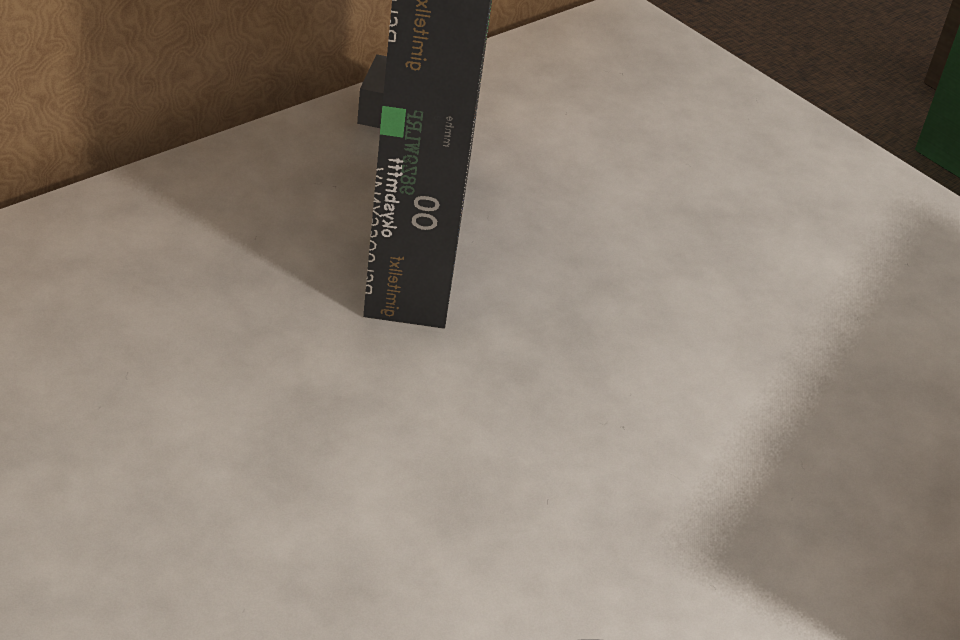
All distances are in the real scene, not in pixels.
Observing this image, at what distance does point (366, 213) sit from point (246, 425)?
222 millimetres

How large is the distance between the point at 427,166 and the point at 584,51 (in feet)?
1.314

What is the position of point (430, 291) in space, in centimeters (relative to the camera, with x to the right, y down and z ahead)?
(-3.1, -1.8, 97.8)

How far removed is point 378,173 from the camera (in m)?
0.924

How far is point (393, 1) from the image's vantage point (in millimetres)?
850

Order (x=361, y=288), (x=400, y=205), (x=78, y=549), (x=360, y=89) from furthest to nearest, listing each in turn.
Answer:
1. (x=360, y=89)
2. (x=361, y=288)
3. (x=400, y=205)
4. (x=78, y=549)

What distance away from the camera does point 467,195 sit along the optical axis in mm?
1110

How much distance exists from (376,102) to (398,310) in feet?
0.721

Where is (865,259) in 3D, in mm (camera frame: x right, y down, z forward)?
(272, -43, 1108)

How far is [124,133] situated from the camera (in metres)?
1.107

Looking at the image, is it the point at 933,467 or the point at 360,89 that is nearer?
the point at 933,467

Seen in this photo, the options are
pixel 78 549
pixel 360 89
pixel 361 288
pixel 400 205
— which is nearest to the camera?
pixel 78 549

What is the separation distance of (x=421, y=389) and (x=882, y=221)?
1.305 feet

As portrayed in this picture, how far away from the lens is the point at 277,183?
1094 millimetres

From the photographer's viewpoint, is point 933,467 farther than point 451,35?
Yes

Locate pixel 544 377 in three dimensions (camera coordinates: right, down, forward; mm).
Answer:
(40, 36, 974)

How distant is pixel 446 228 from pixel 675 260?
0.206 metres

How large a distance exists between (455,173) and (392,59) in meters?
0.083

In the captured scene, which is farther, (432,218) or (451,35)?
(432,218)

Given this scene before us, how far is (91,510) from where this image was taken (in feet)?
2.791

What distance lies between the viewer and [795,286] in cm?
107.4

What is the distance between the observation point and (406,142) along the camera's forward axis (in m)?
0.908

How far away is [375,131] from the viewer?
1.156 metres
